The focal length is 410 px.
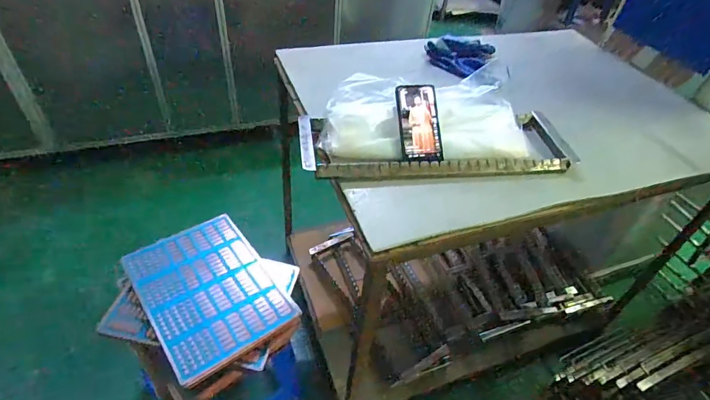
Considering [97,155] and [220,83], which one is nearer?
[97,155]

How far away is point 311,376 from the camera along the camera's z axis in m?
1.260

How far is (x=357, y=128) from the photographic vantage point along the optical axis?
30.66 inches

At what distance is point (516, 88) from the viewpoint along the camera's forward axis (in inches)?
59.78

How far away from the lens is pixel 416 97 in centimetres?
80.5

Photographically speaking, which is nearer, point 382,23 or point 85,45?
point 85,45

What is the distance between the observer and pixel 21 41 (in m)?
1.562

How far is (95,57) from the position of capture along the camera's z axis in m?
1.631

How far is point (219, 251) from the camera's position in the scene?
922 mm

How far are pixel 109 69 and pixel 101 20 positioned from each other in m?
0.187

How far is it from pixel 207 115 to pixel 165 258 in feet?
3.717

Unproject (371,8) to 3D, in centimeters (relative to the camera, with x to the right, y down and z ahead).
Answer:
(8.5, -100.8, 215.2)

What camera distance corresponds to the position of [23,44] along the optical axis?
5.140 ft

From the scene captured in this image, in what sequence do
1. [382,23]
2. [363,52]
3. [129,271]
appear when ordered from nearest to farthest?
1. [129,271]
2. [363,52]
3. [382,23]

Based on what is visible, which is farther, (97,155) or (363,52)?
(97,155)

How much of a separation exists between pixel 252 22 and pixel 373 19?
755 millimetres

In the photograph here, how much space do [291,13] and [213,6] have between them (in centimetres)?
31.6

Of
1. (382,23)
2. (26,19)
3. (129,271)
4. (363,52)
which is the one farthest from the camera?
(382,23)

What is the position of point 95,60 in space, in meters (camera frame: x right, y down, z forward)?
(-1.041, -0.559, 1.638)

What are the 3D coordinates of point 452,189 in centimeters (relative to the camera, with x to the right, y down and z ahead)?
(18.7, -2.0, 78.9)

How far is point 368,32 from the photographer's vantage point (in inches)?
87.47

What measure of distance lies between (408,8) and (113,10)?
135.7 centimetres

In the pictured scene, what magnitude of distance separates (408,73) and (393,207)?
55.2cm
